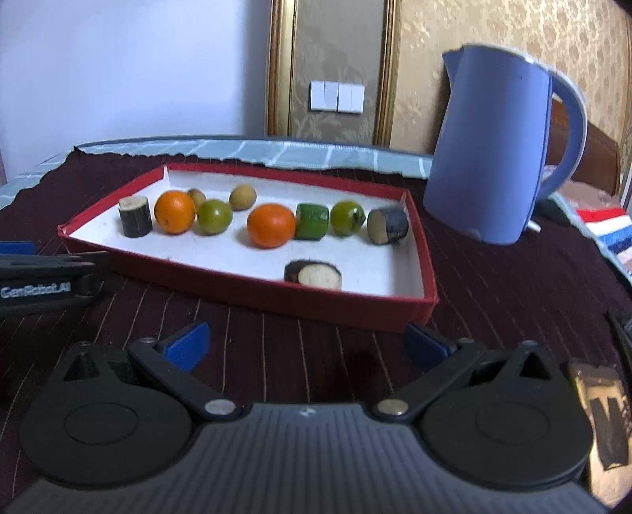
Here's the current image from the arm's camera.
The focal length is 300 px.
Would the blue kettle have to move rightward in the image to sit directly above or below the orange at (271, 223)? Return JSON. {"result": "no"}
Sweeping your eyes across the image from right to left, which do you reach first, the blue kettle or the orange at (271, 223)? Return JSON. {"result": "the blue kettle"}
